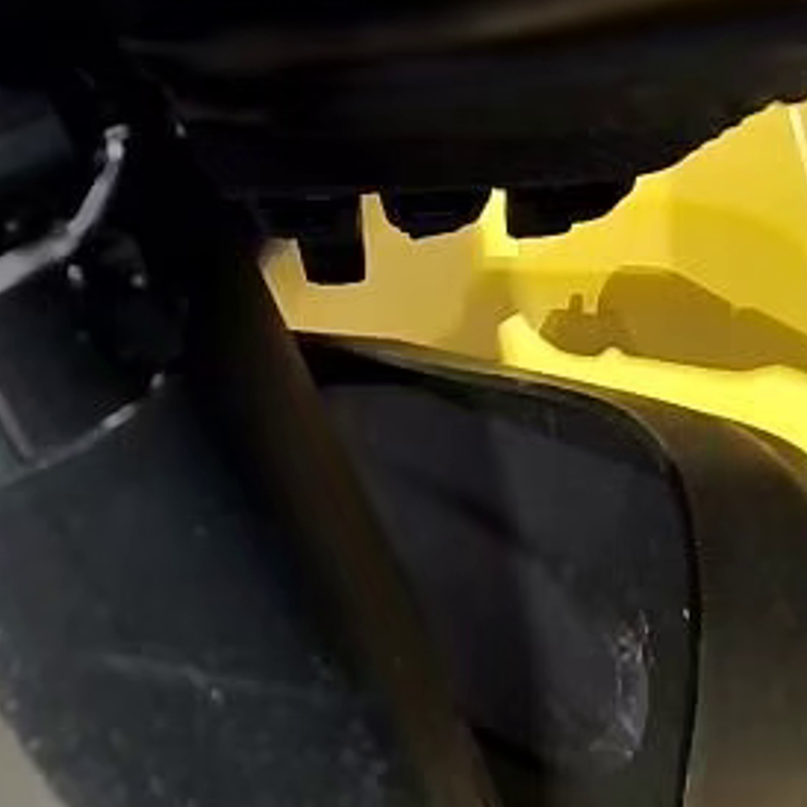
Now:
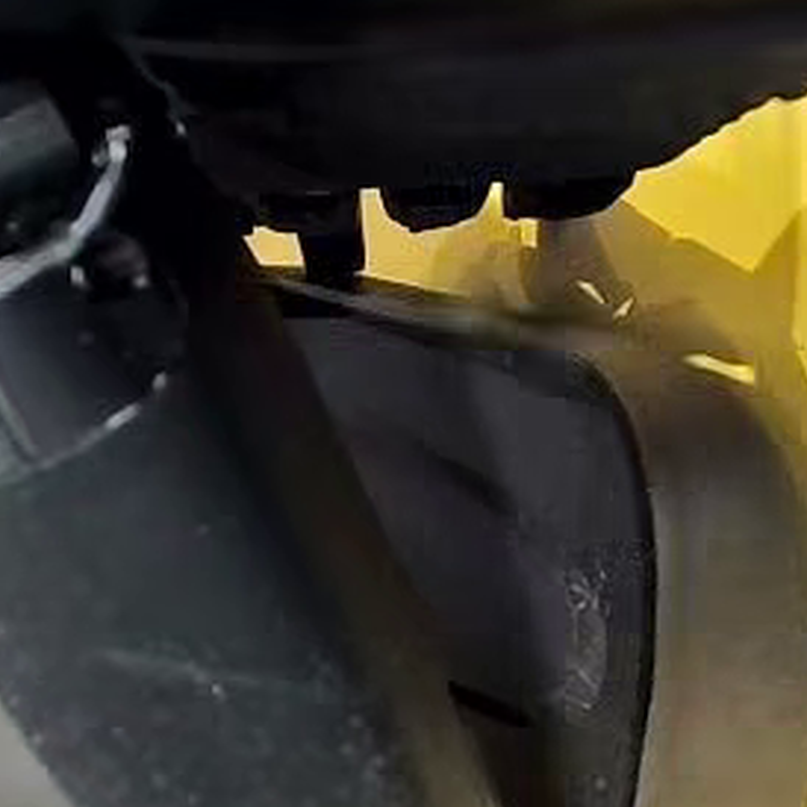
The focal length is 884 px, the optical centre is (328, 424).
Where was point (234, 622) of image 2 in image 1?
on the gripper
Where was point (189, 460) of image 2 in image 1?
on the gripper
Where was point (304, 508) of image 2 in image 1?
on the gripper
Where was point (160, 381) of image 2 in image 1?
on the gripper
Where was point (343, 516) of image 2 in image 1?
on the gripper
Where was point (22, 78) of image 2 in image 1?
on the gripper
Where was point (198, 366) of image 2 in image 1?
on the gripper
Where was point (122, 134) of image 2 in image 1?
on the gripper
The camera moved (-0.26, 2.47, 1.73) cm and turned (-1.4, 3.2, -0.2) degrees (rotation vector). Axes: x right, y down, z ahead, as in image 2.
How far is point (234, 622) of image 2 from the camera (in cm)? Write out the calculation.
Same point in image 1: it moves with the camera, so can't triangulate
Depth by eye ≈ 6.5 cm
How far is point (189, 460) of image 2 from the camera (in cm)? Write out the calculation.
Same point in image 1: it moves with the camera, so can't triangulate
Depth by eye ≈ 6.1 cm
